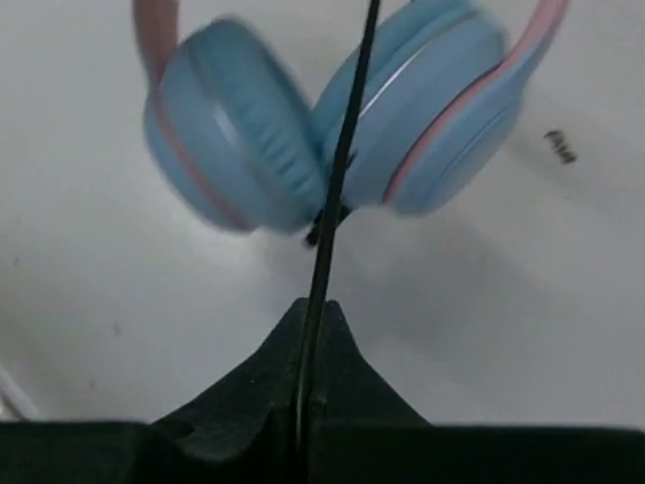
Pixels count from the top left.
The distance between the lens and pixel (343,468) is 3.3 centimetres.
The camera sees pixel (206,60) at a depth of 21.6 centimetres.
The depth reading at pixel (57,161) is 48.1 centimetres.
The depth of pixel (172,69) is 22.4 centimetres.
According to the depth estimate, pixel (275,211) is 22.6 centimetres from the camera.
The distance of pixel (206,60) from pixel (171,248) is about 25.6 centimetres.
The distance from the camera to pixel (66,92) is 49.7 centimetres.
